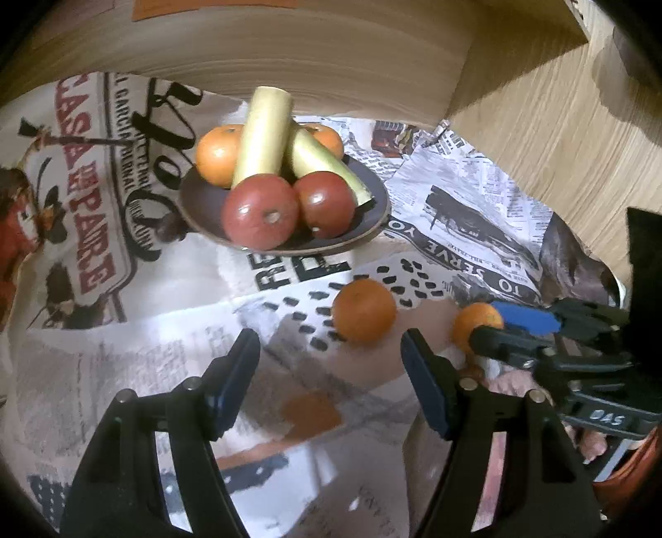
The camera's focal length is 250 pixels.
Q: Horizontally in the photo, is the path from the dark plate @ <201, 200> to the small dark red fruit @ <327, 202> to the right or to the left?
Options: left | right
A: right
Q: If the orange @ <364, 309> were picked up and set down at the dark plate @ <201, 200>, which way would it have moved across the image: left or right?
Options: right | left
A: left
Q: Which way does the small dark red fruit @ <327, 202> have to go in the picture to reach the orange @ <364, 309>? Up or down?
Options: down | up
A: down
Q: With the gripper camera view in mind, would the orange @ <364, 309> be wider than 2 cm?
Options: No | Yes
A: Yes
